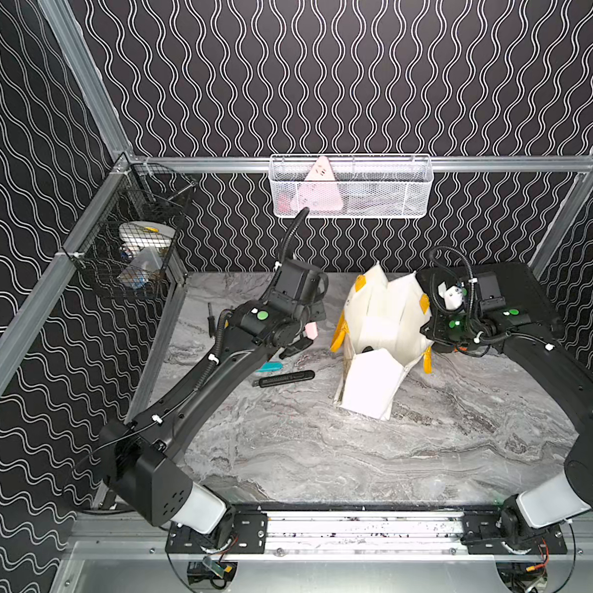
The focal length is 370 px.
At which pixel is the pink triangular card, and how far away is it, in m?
(315, 192), 0.881 m
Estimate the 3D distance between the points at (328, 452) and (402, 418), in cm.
20.0
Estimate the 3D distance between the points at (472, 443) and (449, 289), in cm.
38.1
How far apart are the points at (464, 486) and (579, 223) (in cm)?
77.9
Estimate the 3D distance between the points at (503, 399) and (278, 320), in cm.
70.1
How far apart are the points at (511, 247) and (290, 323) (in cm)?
92.2
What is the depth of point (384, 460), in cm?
86.0
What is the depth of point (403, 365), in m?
0.758
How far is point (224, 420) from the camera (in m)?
0.916
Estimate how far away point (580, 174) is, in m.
0.981
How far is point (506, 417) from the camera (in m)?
0.924
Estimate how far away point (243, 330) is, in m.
0.520
